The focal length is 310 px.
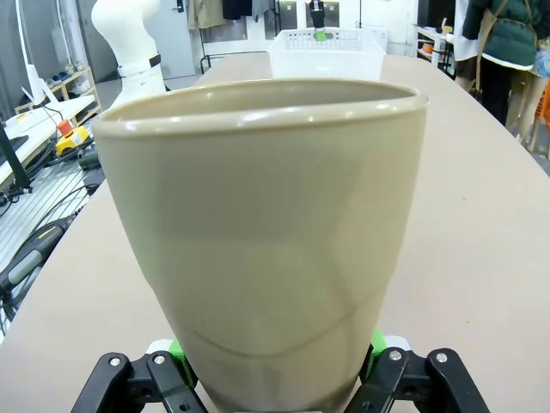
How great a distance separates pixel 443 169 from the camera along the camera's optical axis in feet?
1.070

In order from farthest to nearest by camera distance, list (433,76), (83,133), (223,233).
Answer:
1. (83,133)
2. (433,76)
3. (223,233)

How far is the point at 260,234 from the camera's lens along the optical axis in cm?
5.4

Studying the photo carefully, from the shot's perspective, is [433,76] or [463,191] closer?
[463,191]

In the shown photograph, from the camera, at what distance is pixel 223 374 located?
3.24 inches

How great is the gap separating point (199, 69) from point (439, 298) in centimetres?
394.4

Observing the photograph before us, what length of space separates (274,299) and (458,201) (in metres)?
0.290

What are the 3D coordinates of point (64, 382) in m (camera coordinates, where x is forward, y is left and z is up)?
(0.164, 0.151, -0.118)

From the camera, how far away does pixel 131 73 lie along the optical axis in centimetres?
65.4

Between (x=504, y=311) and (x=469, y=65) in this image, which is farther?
(x=469, y=65)

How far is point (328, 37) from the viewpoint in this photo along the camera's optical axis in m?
0.676

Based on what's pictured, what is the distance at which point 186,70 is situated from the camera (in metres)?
3.429

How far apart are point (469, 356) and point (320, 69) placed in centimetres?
48.0

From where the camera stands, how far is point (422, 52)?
2443mm

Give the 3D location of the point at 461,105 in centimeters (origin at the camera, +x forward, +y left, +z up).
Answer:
(47.8, -33.8, 20.5)

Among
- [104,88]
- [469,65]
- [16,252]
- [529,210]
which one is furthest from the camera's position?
[104,88]

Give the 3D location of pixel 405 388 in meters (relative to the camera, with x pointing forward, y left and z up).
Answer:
(0.086, -0.042, -0.056)

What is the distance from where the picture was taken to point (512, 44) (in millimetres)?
1071

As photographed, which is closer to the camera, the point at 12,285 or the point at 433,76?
the point at 12,285

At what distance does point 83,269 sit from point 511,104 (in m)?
2.301

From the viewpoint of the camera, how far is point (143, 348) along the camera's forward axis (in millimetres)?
189

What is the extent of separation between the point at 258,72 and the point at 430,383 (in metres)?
0.679

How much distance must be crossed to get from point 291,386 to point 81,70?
3.388 metres
